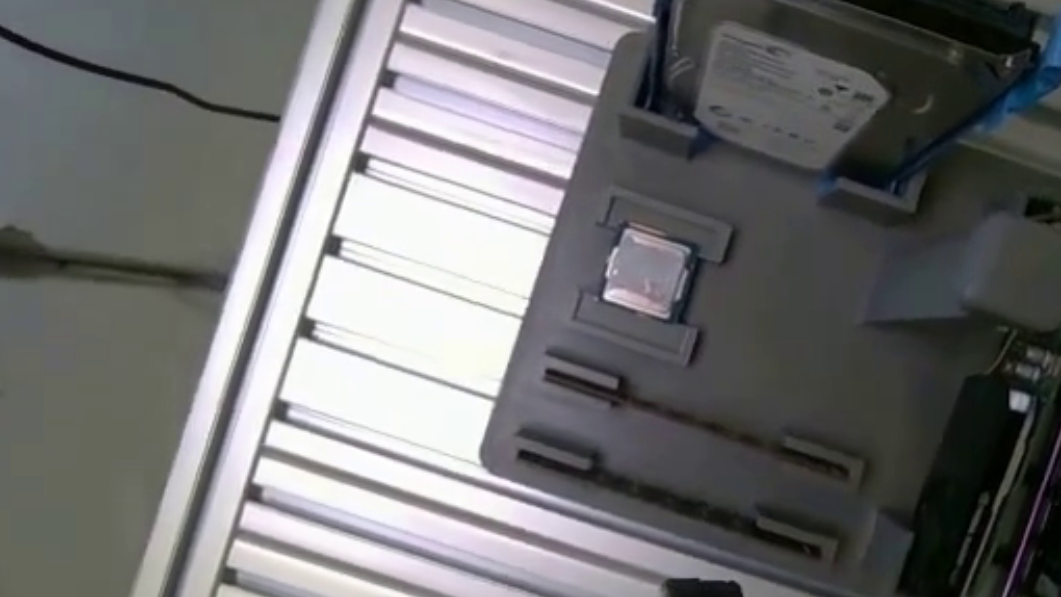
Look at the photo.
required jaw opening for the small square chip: 3.6 cm
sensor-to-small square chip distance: 35.2 cm
